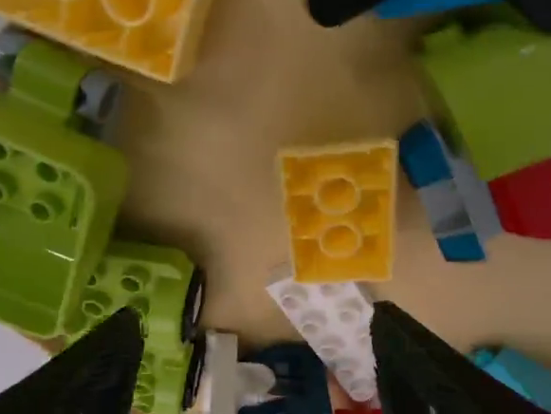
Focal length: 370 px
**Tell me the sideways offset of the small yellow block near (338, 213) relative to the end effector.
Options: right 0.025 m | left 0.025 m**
right 0.025 m

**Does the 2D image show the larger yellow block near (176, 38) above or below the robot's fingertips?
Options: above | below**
above

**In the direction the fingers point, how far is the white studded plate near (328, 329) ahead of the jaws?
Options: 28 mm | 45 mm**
45 mm

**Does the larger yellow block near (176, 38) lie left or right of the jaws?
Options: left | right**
left

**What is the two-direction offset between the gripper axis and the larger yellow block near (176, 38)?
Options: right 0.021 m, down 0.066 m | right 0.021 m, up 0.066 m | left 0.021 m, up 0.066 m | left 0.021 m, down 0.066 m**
left 0.021 m, up 0.066 m

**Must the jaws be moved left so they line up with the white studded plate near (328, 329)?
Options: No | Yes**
No

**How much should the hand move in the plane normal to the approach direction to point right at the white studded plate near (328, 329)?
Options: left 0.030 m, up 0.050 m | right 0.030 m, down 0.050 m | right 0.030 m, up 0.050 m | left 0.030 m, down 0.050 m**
right 0.030 m, down 0.050 m

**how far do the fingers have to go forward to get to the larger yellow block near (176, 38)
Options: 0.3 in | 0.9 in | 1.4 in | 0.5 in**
1.4 in

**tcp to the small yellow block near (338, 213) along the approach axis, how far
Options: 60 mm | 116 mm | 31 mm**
31 mm

